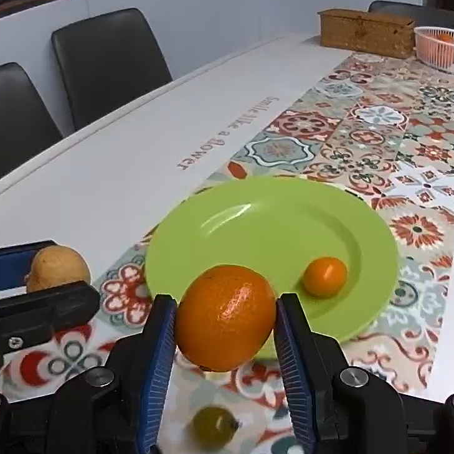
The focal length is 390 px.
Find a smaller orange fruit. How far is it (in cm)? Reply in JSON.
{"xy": [325, 276], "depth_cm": 28.0}
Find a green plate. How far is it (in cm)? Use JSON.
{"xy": [269, 225], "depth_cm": 36.8}
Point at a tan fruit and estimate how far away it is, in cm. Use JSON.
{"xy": [58, 265], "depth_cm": 13.6}
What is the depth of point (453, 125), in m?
0.540
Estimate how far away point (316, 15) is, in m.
1.791
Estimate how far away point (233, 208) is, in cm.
38.4
